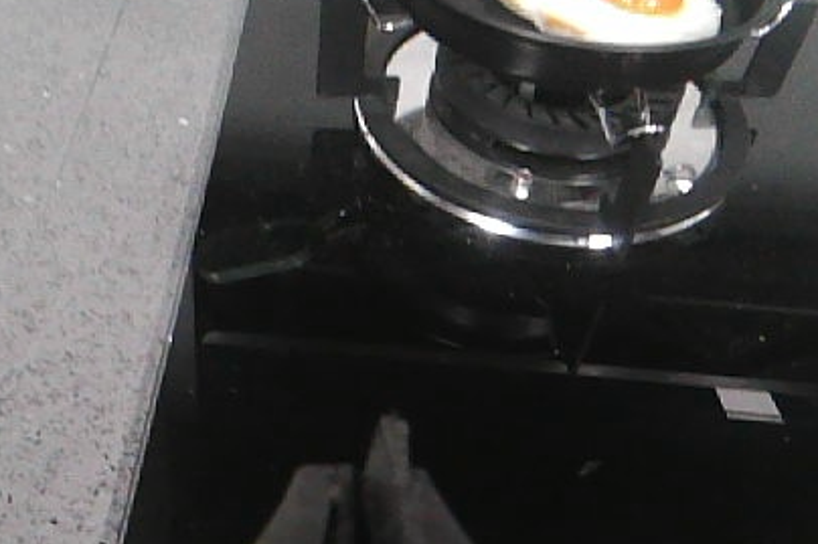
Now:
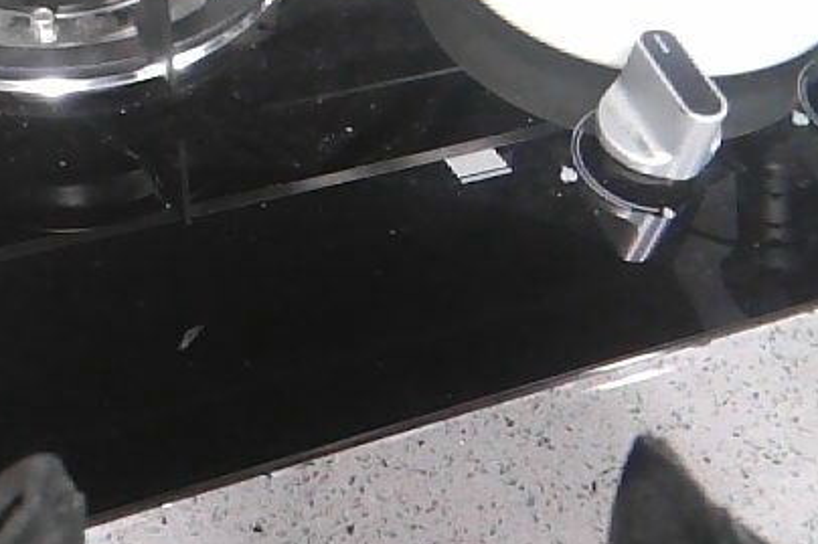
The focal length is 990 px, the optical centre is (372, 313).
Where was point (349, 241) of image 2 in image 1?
[741, 435]
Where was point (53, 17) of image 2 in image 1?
[532, 179]
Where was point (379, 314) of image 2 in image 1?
[758, 508]
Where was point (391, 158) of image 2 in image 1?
[792, 380]
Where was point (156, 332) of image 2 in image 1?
[558, 455]
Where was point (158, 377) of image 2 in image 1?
[553, 493]
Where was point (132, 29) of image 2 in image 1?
[595, 205]
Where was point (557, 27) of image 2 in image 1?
out of view
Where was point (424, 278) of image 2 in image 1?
[806, 490]
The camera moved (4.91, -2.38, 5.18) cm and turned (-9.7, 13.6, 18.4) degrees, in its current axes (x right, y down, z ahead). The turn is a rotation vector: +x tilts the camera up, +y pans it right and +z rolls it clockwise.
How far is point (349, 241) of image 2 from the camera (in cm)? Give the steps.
Same point in image 1: (741, 435)
Lens distortion: small
With the camera's turn undone = (741, 435) rotated by (9.7, -13.6, -18.4) degrees = (487, 187)
Parallax in x = 487 − 349 = 138 px
Pixels from centre = 487 − 372 = 115 px
Depth = (focal length × move right − pixels from centre × move ahead) / parallax = (990 × 4.91 − 115 × 5.18) / 138 = (4860.9 − 595.7) / 138 = 4265.2 / 138 = 30.9 cm
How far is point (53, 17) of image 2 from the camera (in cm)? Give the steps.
Same point in image 1: (532, 179)
Lens distortion: small
With the camera's turn undone = (532, 179) rotated by (9.7, -13.6, -18.4) degrees = (221, -2)
Parallax in x = 221 − 53 = 168 px
Pixels from centre = 221 − 372 = -151 px
Depth = (focal length × move right − pixels from centre × move ahead) / parallax = (990 × 4.91 − (-151) × 5.18) / 168 = (4860.9 − (-782.18)) / 168 = 5643.08 / 168 = 33.6 cm
